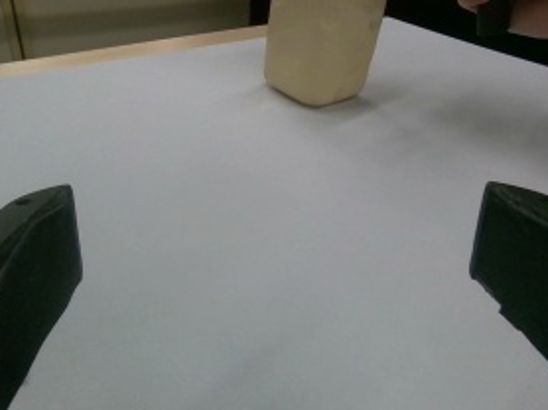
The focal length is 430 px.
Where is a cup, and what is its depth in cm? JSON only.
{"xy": [326, 30], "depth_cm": 35.0}
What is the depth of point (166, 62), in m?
0.46
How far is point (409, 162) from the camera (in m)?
0.33
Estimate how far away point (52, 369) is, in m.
0.17
